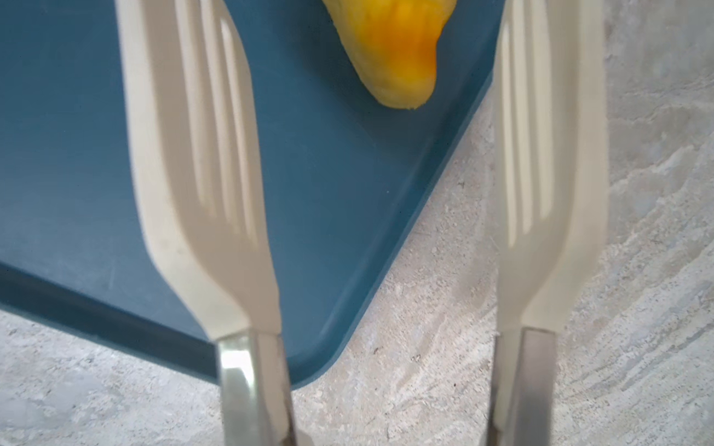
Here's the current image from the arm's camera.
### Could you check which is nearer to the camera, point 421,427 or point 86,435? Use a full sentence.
Between point 421,427 and point 86,435, the lens is nearest to point 86,435.

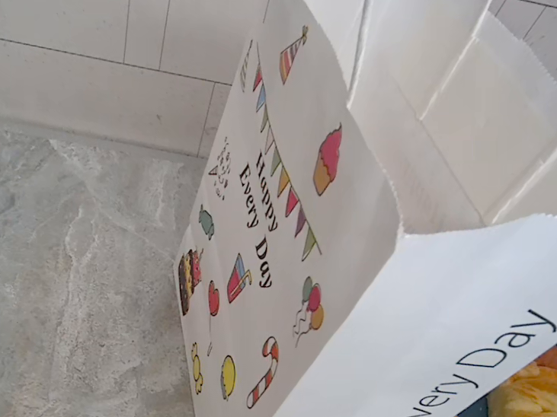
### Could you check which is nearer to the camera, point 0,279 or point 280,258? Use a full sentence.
Between point 0,279 and point 280,258, the lens is nearest to point 280,258.

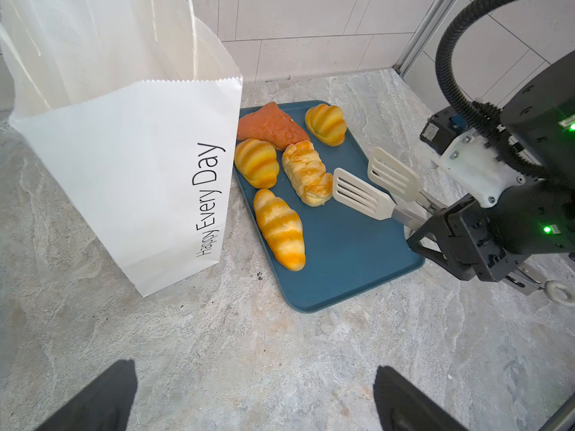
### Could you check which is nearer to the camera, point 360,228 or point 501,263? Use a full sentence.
Between point 360,228 and point 501,263, the lens is nearest to point 501,263.

